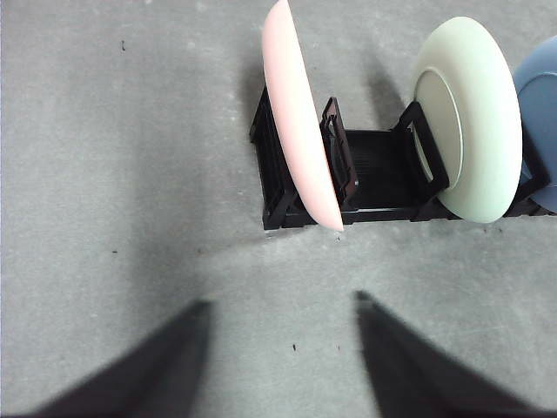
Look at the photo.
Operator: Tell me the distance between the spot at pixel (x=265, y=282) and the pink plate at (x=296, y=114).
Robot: 17.2 centimetres
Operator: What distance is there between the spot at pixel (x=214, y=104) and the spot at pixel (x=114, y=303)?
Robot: 24.0 centimetres
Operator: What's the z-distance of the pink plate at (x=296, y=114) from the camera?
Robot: 26.7 centimetres
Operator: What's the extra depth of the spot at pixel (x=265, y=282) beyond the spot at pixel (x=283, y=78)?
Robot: 10.3 centimetres
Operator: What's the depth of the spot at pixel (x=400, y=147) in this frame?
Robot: 46.8 centimetres
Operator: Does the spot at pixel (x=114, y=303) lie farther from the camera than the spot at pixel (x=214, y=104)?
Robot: no
